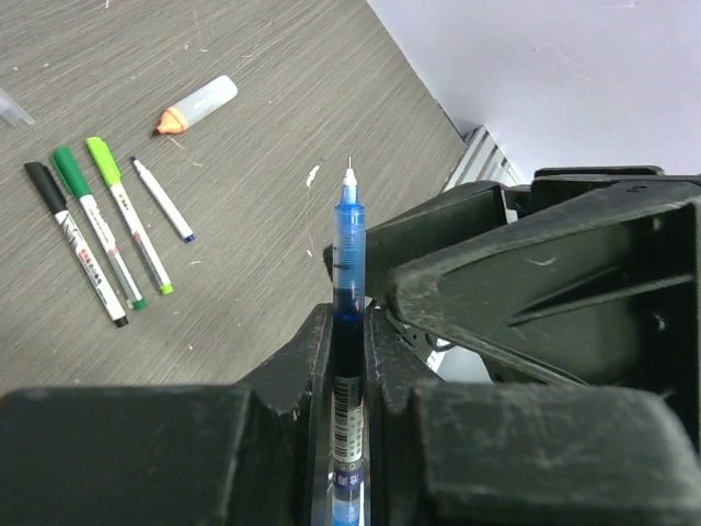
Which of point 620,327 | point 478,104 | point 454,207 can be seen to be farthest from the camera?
point 478,104

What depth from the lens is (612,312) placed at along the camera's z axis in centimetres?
12.5

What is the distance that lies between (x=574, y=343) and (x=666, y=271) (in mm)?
31

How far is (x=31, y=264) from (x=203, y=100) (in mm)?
207

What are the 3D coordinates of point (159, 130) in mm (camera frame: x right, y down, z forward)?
(-172, -120, 383)

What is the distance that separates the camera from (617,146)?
2.099 ft

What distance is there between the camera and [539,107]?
0.658 m

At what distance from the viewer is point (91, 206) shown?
0.339 meters

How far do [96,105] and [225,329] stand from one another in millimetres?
222

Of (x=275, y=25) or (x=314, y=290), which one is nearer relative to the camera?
(x=314, y=290)

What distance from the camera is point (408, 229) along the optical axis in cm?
15.3

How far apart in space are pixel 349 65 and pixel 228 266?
0.324m

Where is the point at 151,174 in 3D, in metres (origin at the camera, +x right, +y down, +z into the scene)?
(-0.178, -0.080, 0.381)

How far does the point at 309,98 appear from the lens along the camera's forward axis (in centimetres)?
50.8

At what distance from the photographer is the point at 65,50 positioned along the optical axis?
1.167 ft

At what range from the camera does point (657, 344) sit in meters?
0.126

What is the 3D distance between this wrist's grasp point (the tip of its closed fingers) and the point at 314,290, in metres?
0.319

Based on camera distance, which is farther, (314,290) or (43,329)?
(314,290)

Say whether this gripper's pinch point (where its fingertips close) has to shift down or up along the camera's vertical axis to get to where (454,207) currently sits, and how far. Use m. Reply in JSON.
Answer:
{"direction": "up", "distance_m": 0.038}

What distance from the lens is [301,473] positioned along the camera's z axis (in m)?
0.066

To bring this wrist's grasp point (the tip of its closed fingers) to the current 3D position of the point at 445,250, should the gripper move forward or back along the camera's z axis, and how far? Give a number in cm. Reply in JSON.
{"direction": "back", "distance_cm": 4.0}

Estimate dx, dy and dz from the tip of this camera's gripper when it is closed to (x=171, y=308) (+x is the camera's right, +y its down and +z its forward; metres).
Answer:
(-0.154, 0.021, 0.223)

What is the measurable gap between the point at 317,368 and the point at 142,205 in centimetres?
33.9

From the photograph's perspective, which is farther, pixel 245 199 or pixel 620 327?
pixel 245 199

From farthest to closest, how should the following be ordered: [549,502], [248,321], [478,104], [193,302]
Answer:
[478,104] > [248,321] > [193,302] > [549,502]

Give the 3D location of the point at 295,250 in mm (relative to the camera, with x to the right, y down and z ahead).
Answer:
(-59, -15, 460)

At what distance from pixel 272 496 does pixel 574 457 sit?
40 mm
